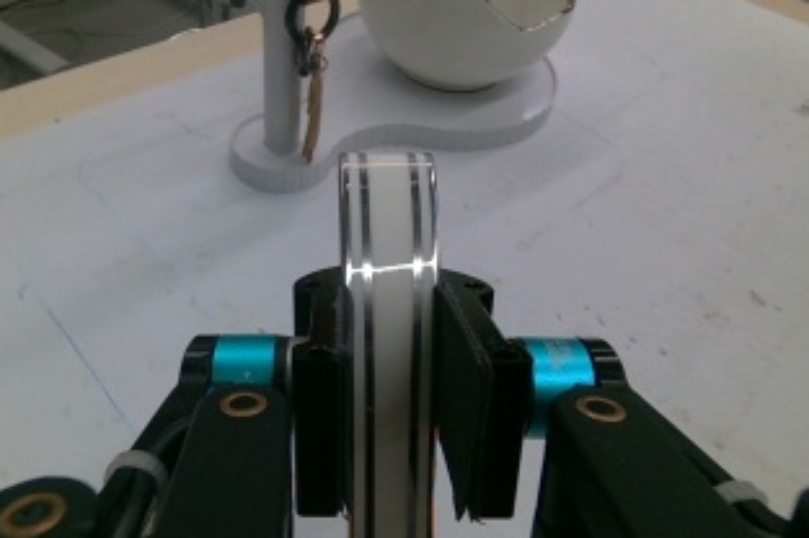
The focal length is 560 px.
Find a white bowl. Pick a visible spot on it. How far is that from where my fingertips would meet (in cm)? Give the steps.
Where the fingertips would meet: pixel (381, 327), depth ≈ 11.4 cm
White bowl: pixel (461, 29), depth ≈ 31.0 cm
Ahead = object depth − fingertip depth = 31.0 − 11.4 = 19.6 cm
Right of the fingertips ≈ 6.1 cm
Down from the fingertips ≈ -15.2 cm
Straight-line distance = √(ahead² + right² + down²) = √(19.6² + 6.1² + (-15.2)²) = 25.5 cm
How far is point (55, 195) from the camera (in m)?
0.299
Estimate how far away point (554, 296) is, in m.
0.279
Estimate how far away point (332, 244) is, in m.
0.291
